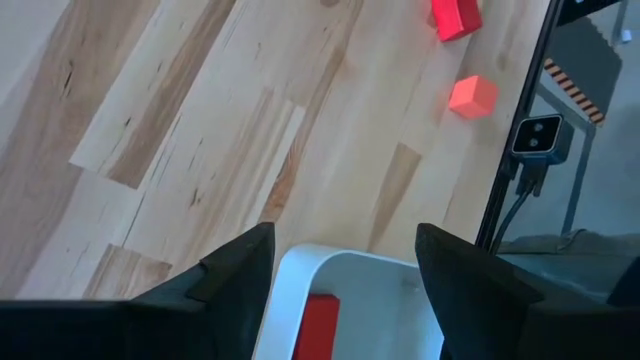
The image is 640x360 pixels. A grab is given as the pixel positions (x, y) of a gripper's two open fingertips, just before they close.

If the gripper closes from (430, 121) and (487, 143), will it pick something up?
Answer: No

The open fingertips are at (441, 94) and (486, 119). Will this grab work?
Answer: Yes

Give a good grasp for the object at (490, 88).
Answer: [[437, 89], [492, 115]]

